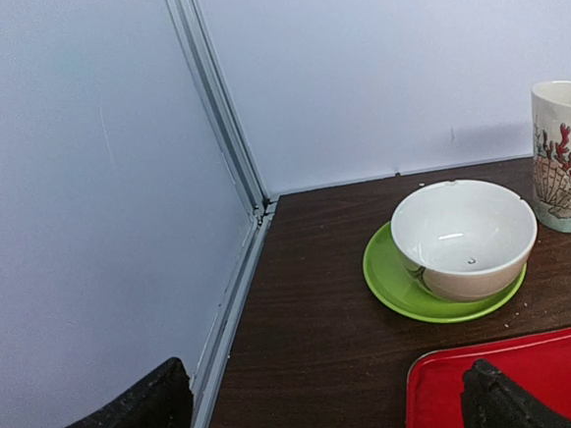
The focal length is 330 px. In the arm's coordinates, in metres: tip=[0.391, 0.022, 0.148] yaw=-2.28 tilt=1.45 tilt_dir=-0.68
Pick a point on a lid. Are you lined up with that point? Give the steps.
Lid: at (550, 379)
Where the gripper would land if it went straight down: below the picture
Error right in the picture ≈ 0.132 m
Error up in the picture ≈ 0.037 m
Picture right, in the arm's axes = (cos(yaw), sin(yaw)) = (cos(-2.28), sin(-2.28)) = (-0.651, -0.759)
Picture up, in the arm's axes = (-sin(yaw), cos(yaw)) = (0.759, -0.651)
Move = error right × picture right + error up × picture up = 0.132 × (-0.651, -0.759) + 0.037 × (0.759, -0.651) = (-0.058, -0.124) m
Goal = tip + move = (0.391, 0.022) + (-0.058, -0.124) = (0.333, -0.102) m
Distance to move = √((-0.058)² + (-0.124)²) = 0.137 m
Lined up (within 0.02 m)? 0.137 ≥ 0.02, so no
